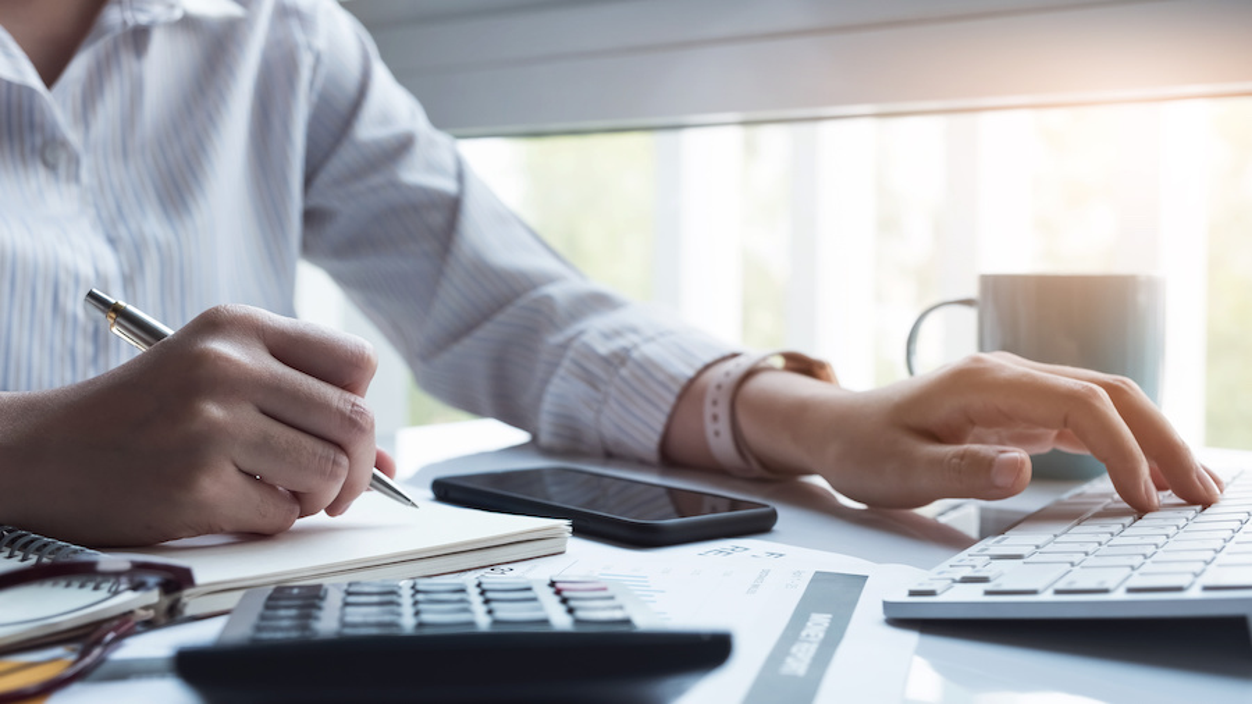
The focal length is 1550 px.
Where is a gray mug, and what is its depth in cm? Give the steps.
Pixel: (1070, 333)
Edges: (925, 310), (1162, 349)
Apparent size = √((1162 - 925)² + (349 - 310)²) = 240 px
True size ≈ 10.3 cm
Depth = focal length · true size / apparent size = 1550 · 10.3 / 240 = 66.5 cm
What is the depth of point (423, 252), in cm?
81.9
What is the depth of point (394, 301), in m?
0.84
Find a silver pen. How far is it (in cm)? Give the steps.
Pixel: (156, 333)
Edges: (86, 297), (415, 505)
Apparent size = √((415 - 86)² + (505 - 297)²) = 389 px
True size ≈ 13.5 cm
Depth = focal length · true size / apparent size = 1550 · 13.5 / 389 = 53.8 cm
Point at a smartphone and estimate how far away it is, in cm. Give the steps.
Pixel: (610, 505)
Edges: (431, 483), (771, 525)
Apparent size = √((771 - 431)² + (525 - 483)²) = 343 px
True size ≈ 12.6 cm
Depth = focal length · true size / apparent size = 1550 · 12.6 / 343 = 56.9 cm
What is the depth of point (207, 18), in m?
0.76
